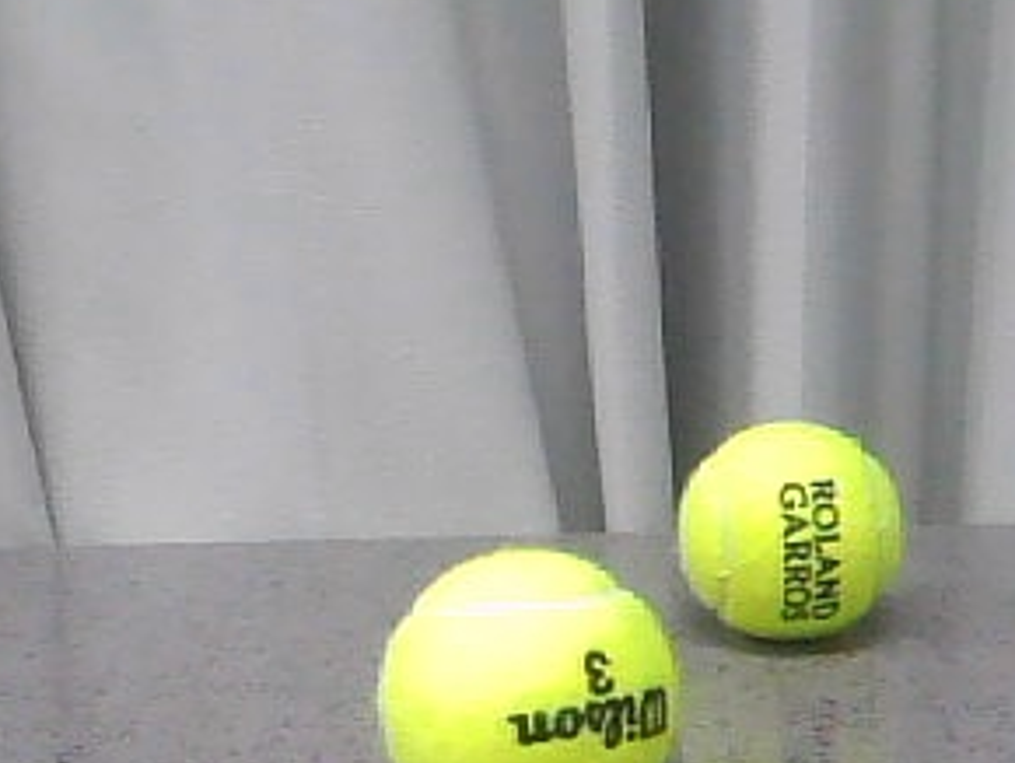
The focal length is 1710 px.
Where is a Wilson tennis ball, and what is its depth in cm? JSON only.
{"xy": [526, 691], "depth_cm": 36.3}
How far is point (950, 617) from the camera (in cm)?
55.4
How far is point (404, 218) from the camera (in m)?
0.629
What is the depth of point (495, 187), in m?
0.634
